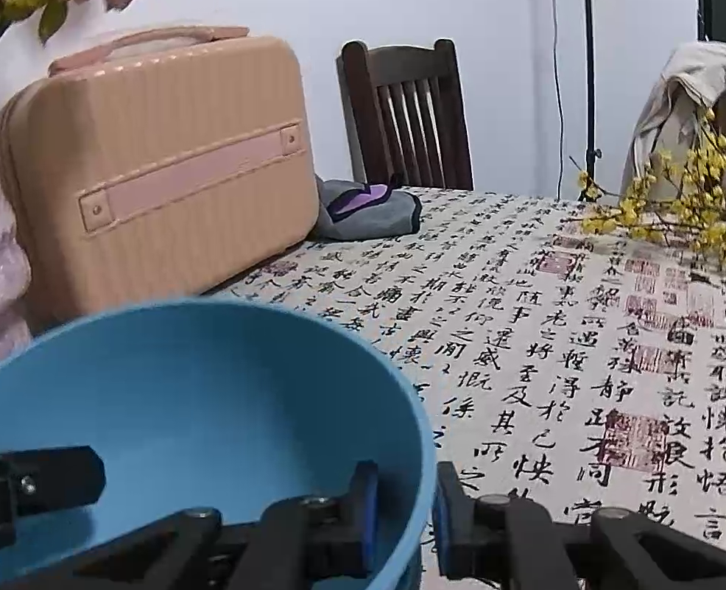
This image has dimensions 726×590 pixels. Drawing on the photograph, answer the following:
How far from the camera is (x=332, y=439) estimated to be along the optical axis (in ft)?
0.562

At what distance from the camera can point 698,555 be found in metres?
0.063

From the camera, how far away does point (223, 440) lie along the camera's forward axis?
0.191 meters

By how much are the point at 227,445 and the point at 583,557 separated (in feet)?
0.467

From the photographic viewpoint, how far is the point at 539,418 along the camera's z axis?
0.313 meters

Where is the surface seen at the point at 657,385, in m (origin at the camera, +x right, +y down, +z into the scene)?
(0.196, 0.058, 0.323)

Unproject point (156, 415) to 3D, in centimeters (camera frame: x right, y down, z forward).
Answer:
(-7.6, 4.2, 18.7)

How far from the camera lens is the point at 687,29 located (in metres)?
1.487

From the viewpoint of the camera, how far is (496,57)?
1.523 meters

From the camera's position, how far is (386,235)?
2.077ft

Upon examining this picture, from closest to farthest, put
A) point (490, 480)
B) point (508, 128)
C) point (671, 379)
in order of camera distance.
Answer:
1. point (490, 480)
2. point (671, 379)
3. point (508, 128)

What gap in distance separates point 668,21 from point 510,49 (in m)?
0.576

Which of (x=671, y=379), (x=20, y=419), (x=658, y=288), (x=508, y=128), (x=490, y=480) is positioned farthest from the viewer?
(x=508, y=128)

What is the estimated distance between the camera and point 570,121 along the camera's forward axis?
5.531 feet

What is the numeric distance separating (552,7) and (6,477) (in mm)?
1873

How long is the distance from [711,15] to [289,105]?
1780 mm

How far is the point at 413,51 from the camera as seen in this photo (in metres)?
1.071

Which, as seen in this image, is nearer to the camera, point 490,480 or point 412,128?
point 490,480

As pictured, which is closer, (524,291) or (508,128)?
(524,291)

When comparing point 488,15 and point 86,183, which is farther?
point 488,15

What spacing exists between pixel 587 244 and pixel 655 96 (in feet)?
2.478

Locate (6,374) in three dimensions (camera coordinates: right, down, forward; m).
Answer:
(-0.118, 0.023, 0.151)

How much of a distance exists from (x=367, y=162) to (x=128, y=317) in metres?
0.841
